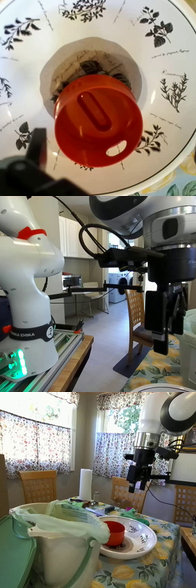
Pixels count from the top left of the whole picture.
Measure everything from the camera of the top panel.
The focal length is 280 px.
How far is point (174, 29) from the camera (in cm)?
35.4
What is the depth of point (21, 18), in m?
0.357
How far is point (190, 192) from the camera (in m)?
0.514
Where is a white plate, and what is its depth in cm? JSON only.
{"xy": [32, 74], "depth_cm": 41.1}
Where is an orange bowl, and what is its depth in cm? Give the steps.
Position in the image: (98, 120)
Opposite edges: (95, 74), (101, 167)
Span in the image = √((101 - 95)² + (167 - 74)²) = 93 px
Real span ≈ 13.0 cm
Distance = focal length × real span / span in the image = 280 × 13.0 / 93 = 39.1 cm
